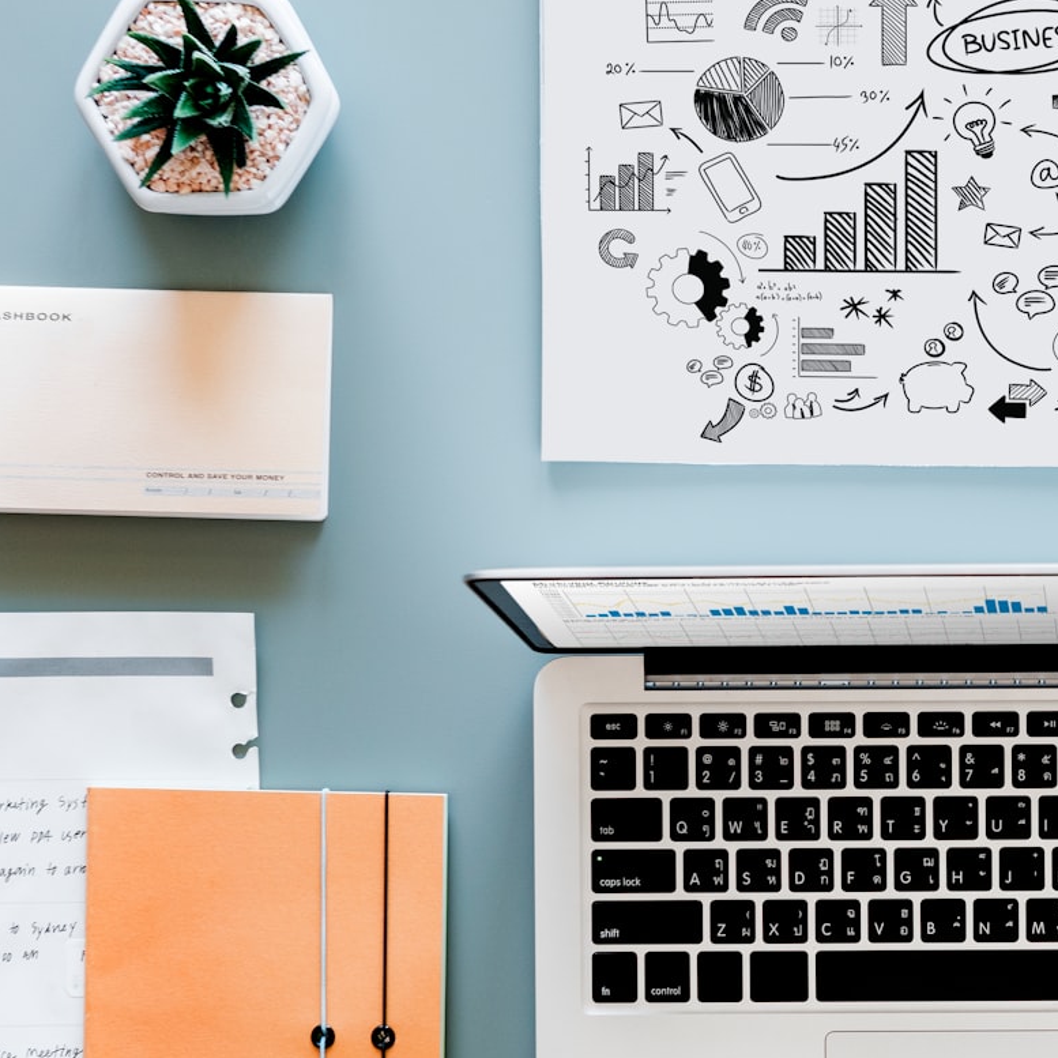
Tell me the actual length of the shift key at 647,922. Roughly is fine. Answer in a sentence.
The maximum extent of the shift key at 647,922 is roughly 40 mm.
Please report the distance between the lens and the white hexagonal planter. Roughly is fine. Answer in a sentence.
Along the camera's viewing axis, the white hexagonal planter is 726 mm out.
